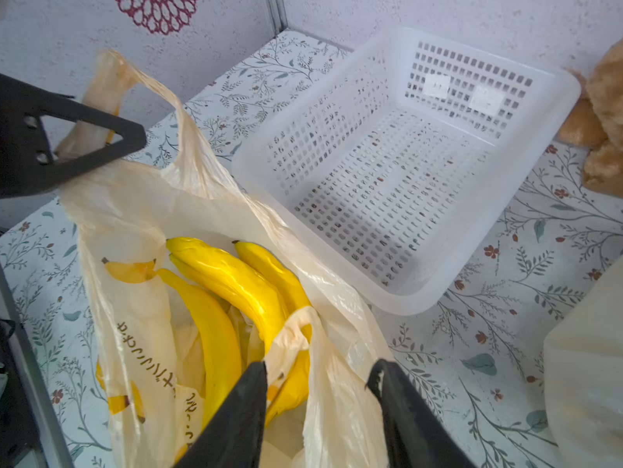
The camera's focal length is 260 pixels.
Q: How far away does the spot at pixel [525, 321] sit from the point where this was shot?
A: The spot at pixel [525, 321] sits about 27.8 cm away.
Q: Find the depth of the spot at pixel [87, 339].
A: Around 35.6 cm.
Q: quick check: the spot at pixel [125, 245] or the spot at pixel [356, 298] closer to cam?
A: The spot at pixel [356, 298] is nearer the lens.
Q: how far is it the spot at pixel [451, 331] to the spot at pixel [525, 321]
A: Close to 8.0 cm.
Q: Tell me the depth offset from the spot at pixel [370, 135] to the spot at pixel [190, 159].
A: Around -21.9 cm, I think.
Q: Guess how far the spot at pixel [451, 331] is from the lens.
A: 28.7 cm, roughly.
